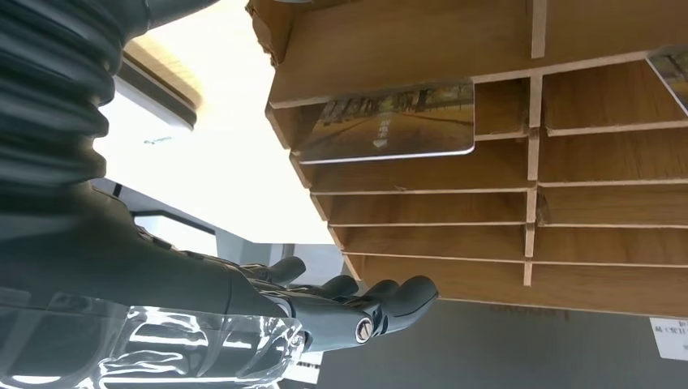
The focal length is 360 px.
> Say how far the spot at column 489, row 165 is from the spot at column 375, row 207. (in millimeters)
In the real scene, the spot at column 489, row 165 and the spot at column 375, row 207 are separated by 67 millimeters, point to point.
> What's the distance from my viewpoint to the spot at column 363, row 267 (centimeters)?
The spot at column 363, row 267 has a depth from the camera of 24.9 centimeters.
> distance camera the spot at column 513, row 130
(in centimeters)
The estimated depth of the spot at column 513, row 130 from the camera is 14.1 centimeters.
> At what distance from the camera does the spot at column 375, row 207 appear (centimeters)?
In this image, the depth of the spot at column 375, row 207 is roughly 20.7 centimeters.
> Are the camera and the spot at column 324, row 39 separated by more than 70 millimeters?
yes
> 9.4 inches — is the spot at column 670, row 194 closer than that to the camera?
yes
